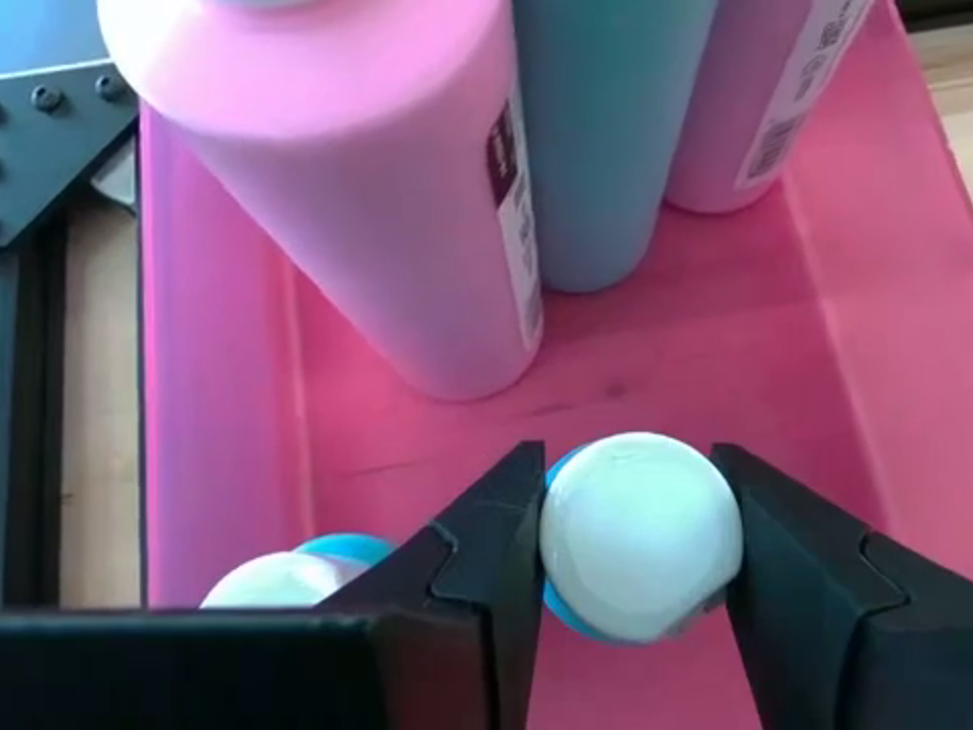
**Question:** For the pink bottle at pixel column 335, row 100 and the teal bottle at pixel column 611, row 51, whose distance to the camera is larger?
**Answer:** Comparing the teal bottle at pixel column 611, row 51 and the pink bottle at pixel column 335, row 100, the more distant object is the teal bottle.

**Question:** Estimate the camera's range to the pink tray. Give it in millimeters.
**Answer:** The camera is separated from the pink tray by 206mm.

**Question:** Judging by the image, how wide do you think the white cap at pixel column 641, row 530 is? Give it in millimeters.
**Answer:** To fit around the white cap at pixel column 641, row 530, the fingers should spread 27mm.

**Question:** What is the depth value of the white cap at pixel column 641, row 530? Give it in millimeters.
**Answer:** The white cap at pixel column 641, row 530 is at a depth of 87mm.

